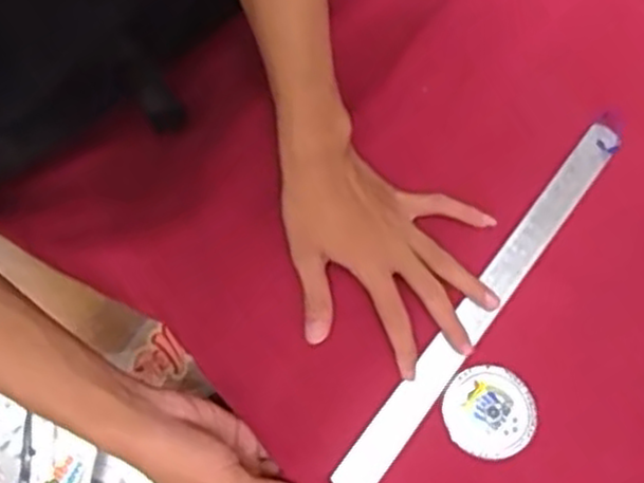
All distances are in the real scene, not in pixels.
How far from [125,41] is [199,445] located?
260 millimetres

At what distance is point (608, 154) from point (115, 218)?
0.384 meters

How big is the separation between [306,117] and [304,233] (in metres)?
0.079

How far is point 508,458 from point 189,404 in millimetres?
220

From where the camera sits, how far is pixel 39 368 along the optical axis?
0.481m

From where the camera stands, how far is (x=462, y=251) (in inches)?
22.30

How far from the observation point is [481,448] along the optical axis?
21.18 inches

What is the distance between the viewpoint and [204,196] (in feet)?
1.958

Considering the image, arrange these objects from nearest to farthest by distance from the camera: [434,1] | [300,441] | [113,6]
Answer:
1. [113,6]
2. [300,441]
3. [434,1]

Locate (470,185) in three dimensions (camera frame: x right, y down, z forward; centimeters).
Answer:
(11.4, -4.3, 60.1)

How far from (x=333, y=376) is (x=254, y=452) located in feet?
0.250

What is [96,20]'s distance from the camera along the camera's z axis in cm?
46.3

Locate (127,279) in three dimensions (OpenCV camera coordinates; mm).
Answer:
(-151, 30, 614)

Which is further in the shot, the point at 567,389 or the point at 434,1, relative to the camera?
the point at 434,1

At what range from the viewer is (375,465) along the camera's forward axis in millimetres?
534

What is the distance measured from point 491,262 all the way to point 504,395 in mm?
95

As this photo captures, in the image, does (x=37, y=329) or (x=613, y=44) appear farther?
(x=613, y=44)

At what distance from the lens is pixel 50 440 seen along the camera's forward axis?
0.627 m

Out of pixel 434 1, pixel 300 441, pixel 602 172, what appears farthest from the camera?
pixel 434 1

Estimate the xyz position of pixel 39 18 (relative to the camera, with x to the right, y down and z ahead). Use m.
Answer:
(-0.148, -0.117, 0.418)

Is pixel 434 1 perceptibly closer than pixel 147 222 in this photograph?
No

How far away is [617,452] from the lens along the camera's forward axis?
21.03 inches

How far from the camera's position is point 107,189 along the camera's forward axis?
63.3 cm
